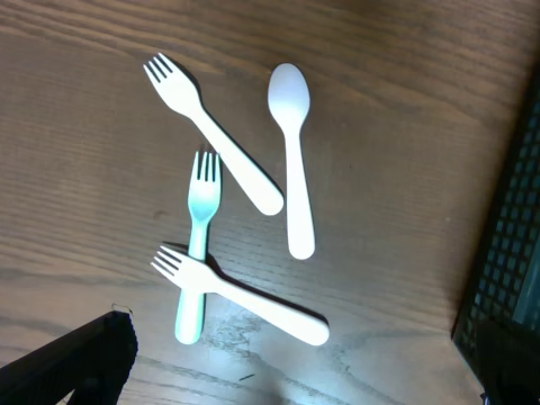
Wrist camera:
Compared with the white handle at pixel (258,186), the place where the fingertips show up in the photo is lower.
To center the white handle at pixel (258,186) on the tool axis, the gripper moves 1 in to the left and 2 in down.
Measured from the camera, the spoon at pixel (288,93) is 12 in away.
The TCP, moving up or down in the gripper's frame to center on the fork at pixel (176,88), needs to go 1 in up.
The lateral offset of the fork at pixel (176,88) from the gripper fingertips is 4 in to the left.
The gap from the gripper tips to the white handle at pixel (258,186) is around 8 in.
